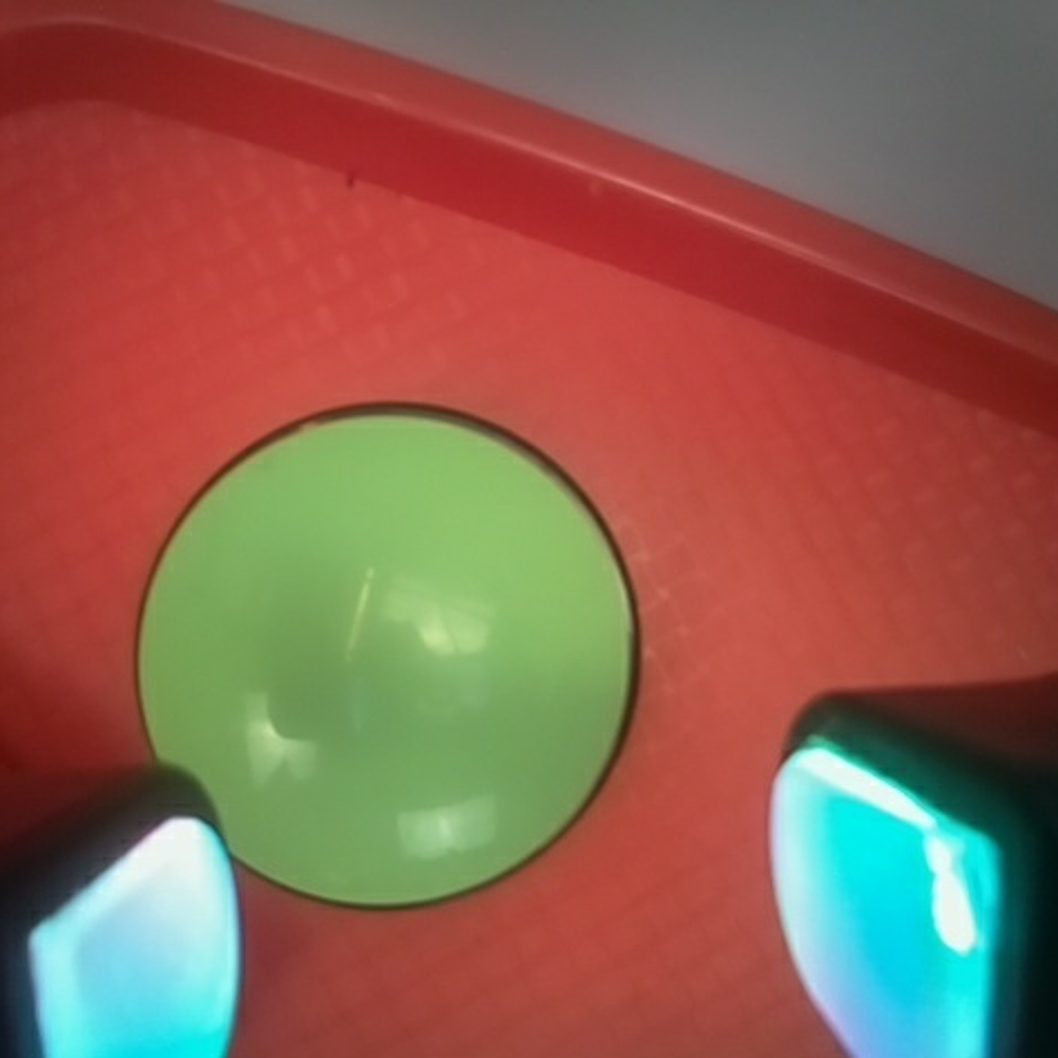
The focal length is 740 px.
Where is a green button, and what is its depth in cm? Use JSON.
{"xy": [387, 652], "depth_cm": 10.5}
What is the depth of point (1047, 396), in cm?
15.1
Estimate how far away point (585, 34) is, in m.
0.156
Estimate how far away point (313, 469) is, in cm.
10.7
